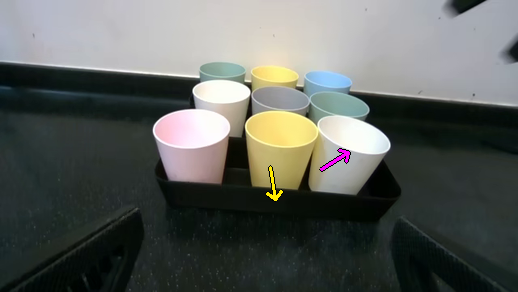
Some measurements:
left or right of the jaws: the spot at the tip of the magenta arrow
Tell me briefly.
right
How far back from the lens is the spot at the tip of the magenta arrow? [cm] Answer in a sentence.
It's roughly 25 cm from the lens.
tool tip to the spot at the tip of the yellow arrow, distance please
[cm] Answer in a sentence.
I estimate 18 cm.
